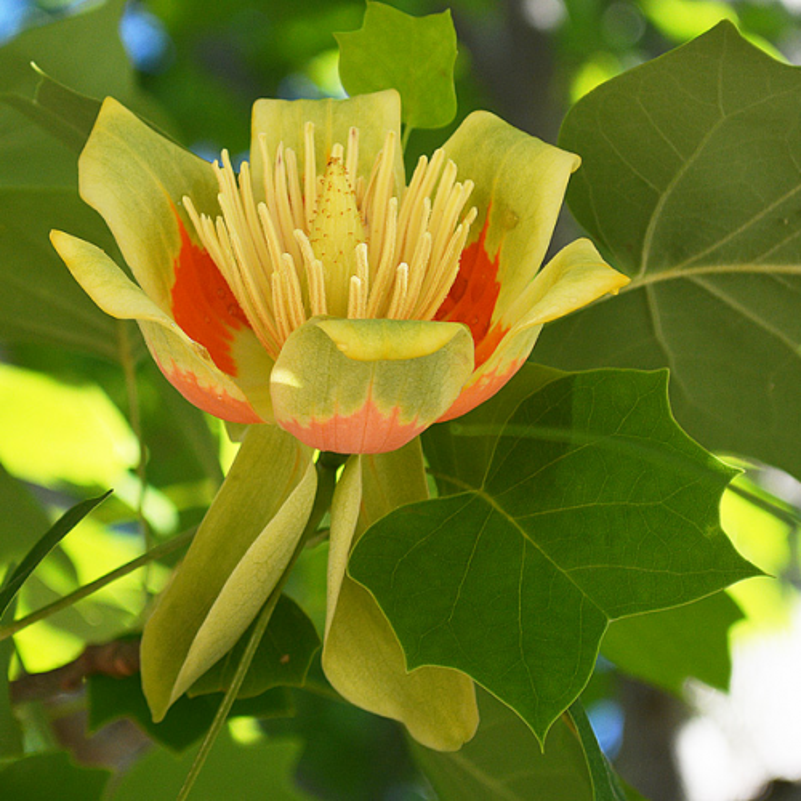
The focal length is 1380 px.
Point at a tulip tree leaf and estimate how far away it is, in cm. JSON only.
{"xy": [555, 540], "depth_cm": 17.3}
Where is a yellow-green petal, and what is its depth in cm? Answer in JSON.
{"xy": [370, 630], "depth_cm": 17.9}
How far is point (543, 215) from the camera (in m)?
0.18
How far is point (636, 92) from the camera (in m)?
0.20
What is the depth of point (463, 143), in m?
0.20
